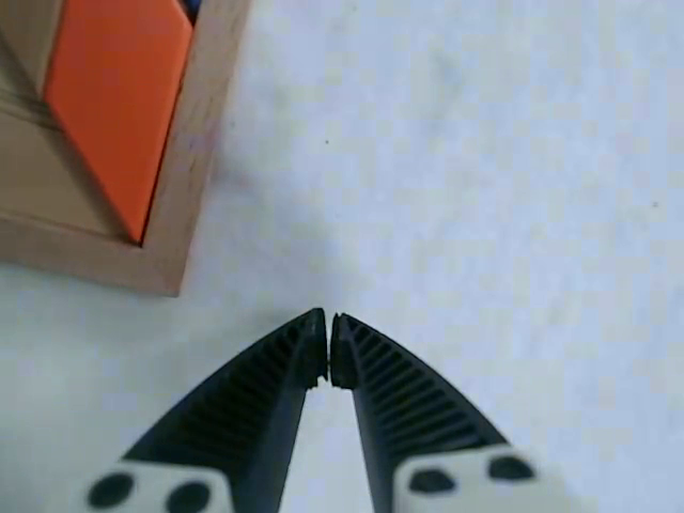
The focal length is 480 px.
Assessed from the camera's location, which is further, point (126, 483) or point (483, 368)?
point (483, 368)

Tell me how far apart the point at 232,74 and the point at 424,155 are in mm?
50

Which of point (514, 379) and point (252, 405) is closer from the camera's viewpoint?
point (252, 405)

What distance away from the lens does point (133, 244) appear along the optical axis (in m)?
0.110

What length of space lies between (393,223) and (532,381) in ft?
0.204

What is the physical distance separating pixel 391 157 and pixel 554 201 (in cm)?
4.6

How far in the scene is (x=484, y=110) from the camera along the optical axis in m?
0.123

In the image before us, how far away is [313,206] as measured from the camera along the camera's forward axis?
0.121 m

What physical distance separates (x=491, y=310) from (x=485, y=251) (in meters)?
0.017

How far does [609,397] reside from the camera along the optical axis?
0.472 feet

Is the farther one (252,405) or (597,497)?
(597,497)

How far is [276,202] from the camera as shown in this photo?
0.392ft

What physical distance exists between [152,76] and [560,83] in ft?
0.324

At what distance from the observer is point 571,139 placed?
0.420 feet

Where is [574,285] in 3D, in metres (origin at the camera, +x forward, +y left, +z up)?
(0.136, -0.066, -0.010)

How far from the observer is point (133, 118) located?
4.02 inches

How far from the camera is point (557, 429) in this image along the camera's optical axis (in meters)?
0.143

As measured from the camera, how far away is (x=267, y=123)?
116 mm

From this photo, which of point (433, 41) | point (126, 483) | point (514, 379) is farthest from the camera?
point (514, 379)

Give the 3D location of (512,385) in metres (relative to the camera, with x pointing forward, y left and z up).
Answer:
(0.138, -0.050, -0.039)

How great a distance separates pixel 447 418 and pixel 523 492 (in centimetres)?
1.9

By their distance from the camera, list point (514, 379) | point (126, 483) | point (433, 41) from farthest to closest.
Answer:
point (514, 379), point (433, 41), point (126, 483)

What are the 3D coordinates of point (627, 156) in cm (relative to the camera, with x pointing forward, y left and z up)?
(13.1, -7.9, 2.5)
